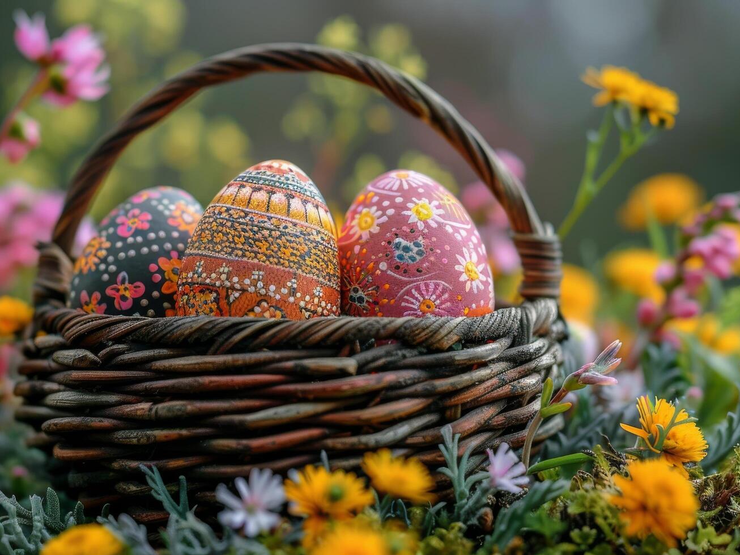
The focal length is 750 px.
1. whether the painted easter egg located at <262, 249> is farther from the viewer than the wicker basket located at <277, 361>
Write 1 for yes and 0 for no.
1
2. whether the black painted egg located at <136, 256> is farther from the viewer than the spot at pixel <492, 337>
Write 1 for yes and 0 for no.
1
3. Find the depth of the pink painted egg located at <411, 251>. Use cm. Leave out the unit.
21.3
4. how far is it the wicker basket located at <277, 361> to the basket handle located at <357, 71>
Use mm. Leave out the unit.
93
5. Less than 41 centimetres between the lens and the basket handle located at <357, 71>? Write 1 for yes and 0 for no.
1
